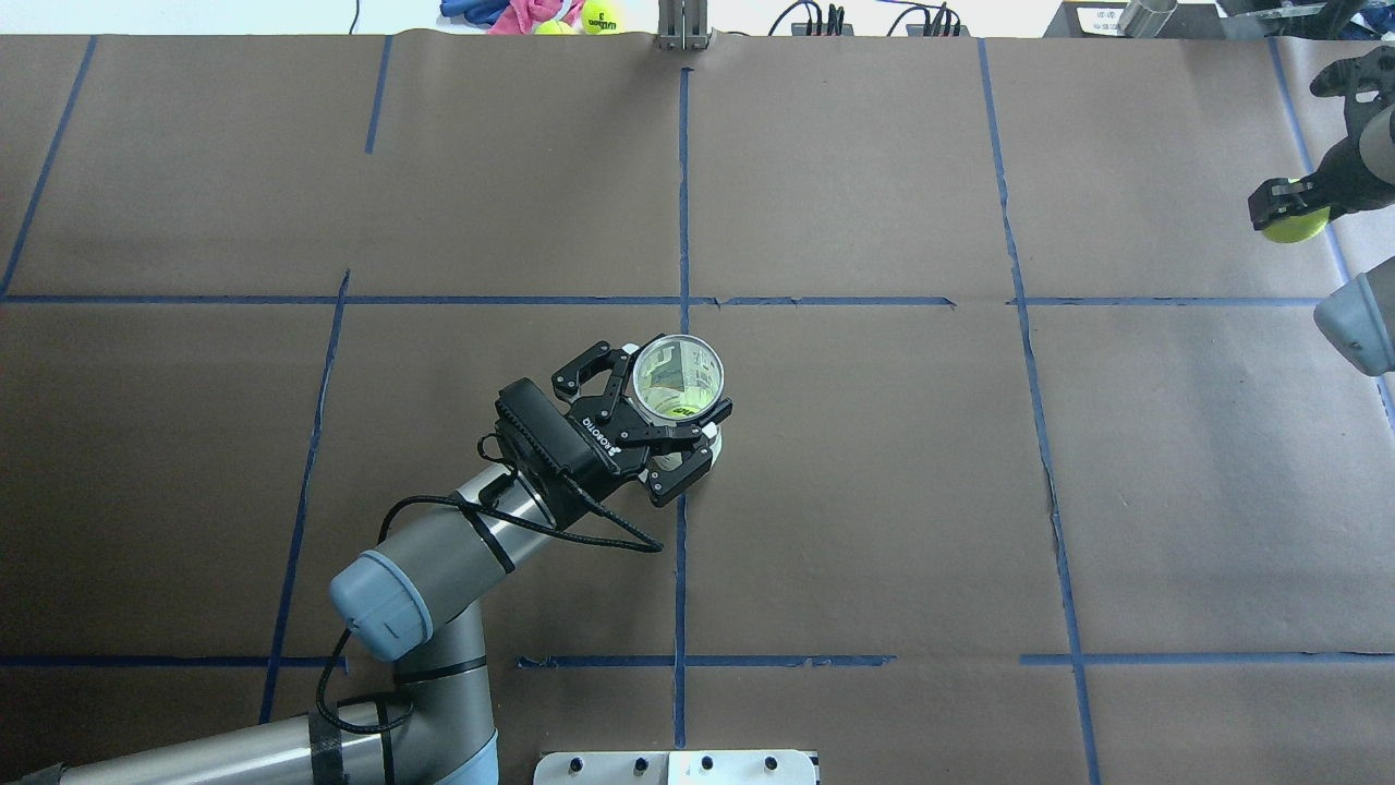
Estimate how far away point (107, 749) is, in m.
0.722
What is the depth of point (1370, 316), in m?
0.602
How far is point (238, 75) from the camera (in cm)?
101.8
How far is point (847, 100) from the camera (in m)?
1.006
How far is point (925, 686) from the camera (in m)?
0.753
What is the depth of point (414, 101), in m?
0.987
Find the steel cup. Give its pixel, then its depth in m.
(1140, 19), 1.078 m
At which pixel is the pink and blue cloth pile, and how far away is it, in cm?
(501, 16), 115.9 cm
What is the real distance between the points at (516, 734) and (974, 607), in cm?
47.3
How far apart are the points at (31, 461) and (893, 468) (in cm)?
93.0
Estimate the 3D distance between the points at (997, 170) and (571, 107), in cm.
55.6
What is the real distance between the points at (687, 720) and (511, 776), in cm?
17.2
